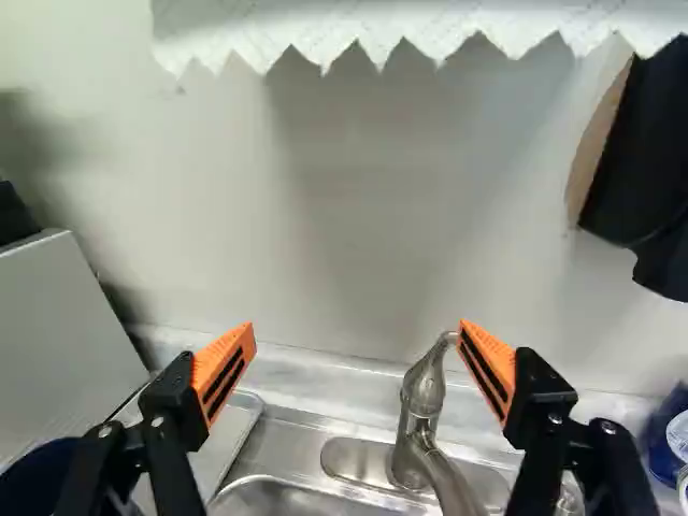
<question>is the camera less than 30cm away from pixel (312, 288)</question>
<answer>nope</answer>
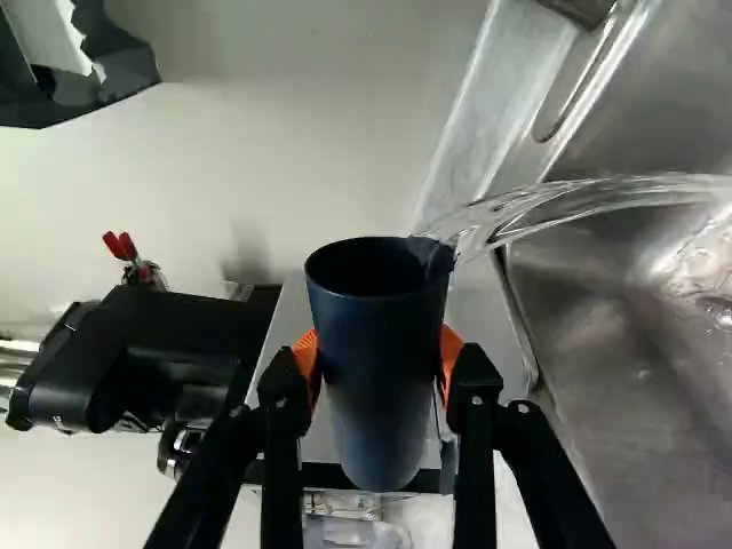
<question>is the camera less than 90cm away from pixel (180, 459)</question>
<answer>yep</answer>
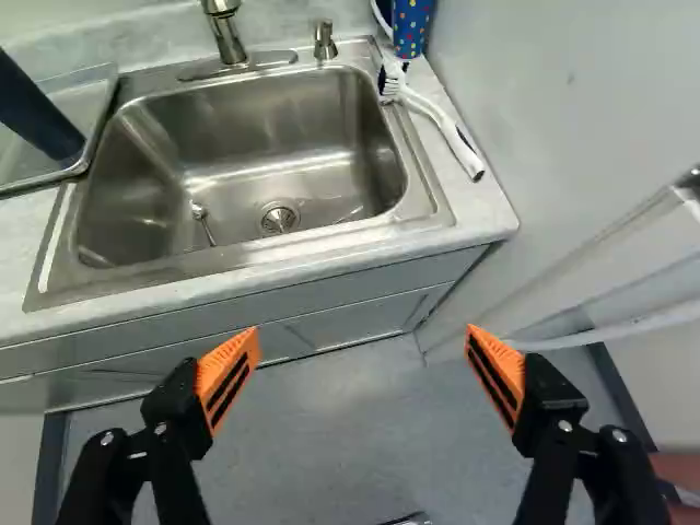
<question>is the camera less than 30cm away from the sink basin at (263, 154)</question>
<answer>nope</answer>
